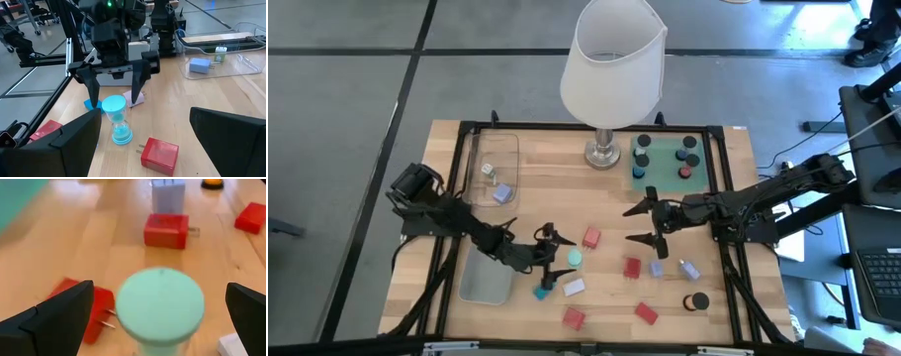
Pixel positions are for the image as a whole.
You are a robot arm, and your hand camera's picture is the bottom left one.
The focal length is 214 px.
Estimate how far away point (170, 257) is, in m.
0.274
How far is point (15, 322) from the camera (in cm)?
6.4
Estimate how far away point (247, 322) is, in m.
0.087
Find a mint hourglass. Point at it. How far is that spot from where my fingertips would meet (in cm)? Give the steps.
Where the fingertips would meet: at (158, 290), depth ≈ 11.0 cm
Mint hourglass: at (161, 305), depth ≈ 10.3 cm
Forward = object depth - fingertip depth = 10.3 - 11.0 = -0.7 cm
Right of the fingertips ≈ 0.1 cm
Down from the fingertips ≈ 0.6 cm
Straight-line distance = sqrt(forward^2 + right^2 + down^2) = sqrt((-0.7)^2 + 0.1^2 + 0.6^2) = 0.9 cm
